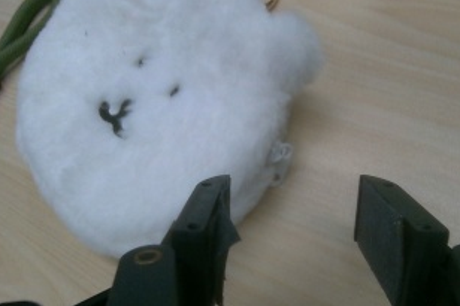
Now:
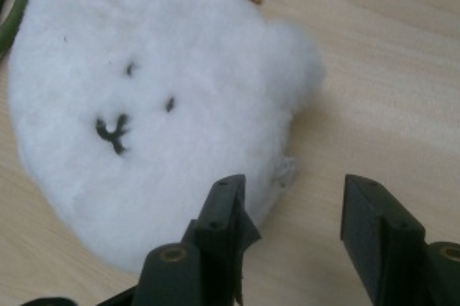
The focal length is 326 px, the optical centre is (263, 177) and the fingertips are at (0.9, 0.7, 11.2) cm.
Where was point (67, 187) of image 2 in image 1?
[58, 160]
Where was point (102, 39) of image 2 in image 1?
[120, 33]
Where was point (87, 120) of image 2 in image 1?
[92, 100]
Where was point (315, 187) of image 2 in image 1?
[310, 182]
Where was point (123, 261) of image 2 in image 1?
[101, 238]
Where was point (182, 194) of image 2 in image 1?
[176, 170]
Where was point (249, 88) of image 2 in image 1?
[253, 70]
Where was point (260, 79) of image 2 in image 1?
[263, 60]
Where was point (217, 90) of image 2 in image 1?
[222, 75]
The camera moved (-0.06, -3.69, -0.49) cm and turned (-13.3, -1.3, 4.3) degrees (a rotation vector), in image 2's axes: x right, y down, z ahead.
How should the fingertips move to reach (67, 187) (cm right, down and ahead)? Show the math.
Same point in image 1: (58, 160)
Lens distortion: small
Corrected for the turn = (58, 160) rotated by (13.3, 1.3, -4.3) degrees = (58, 98)
Parallax in y = 98 − 187 = -89 px
Pixels from centre = 98 − 177 = -79 px
Depth = (focal length × move down − pixels from centre × move ahead) ÷ parallax = (326 × (-3.69) − (-79) × (-0.49)) ÷ (-89) = (-1202.94 − 38.71) ÷ (-89) = -1241.65 ÷ (-89) = 14.0 cm
Right of the camera = (x − centre x) × depth ÷ focal length = (67 − 263) × 14.0 ÷ 326 = -8.4 cm
Down from the camera = (y − centre y) × depth ÷ focal length = (187 − 177) × 14.0 ÷ 326 = 0.4 cm
Offset = (right, down, depth) − fingertips = (-8.4, 0.4, 14.0) − (0.9, 0.7, 11.2) = (-9.3, -0.3, 2.8) cm
Between the fingers? no
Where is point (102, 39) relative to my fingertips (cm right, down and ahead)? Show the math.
Same point in image 1: (120, 33)
Lens distortion: small
Corrected for the turn = (120, 33) rotated by (13.3, 1.3, -4.3) degrees = (95, -54)
Parallax in y = -54 − 39 = -93 px
Pixels from centre = -54 − 177 = -231 px
Depth = (focal length × move down − pixels from centre × move ahead) ÷ parallax = (326 × (-3.69) − (-231) × (-0.49)) ÷ (-93) = (-1202.94 − 113.19) ÷ (-93) = -1316.13 ÷ (-93) = 14.2 cm
Right of the camera = (x − centre x) × depth ÷ focal length = (102 − 263) × 14.2 ÷ 326 = -7.0 cm
Down from the camera = (y − centre y) × depth ÷ focal length = (39 − 177) × 14.2 ÷ 326 = -6.0 cm
Offset = (right, down, depth) − fingertips = (-7.0, -6.0, 14.2) − (0.9, 0.7, 11.2) = (-7.9, -6.7, 3.0) cm
Between the fingers? no
